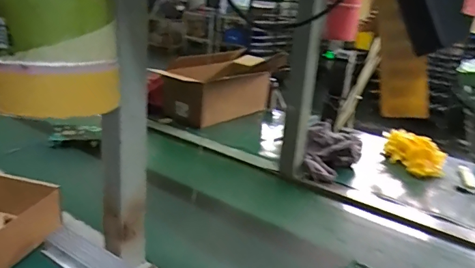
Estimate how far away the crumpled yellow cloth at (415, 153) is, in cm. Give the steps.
Endpoints: (384, 145), (444, 164)
Actual size: about 15.7 cm
Apparent size = sqrt((444 - 384)^2 + (164 - 145)^2) = 63 px
Focal length: about 410 px
Distance = focal length * actual size / apparent size = 410 * 15.7 / 63 = 102.2 cm
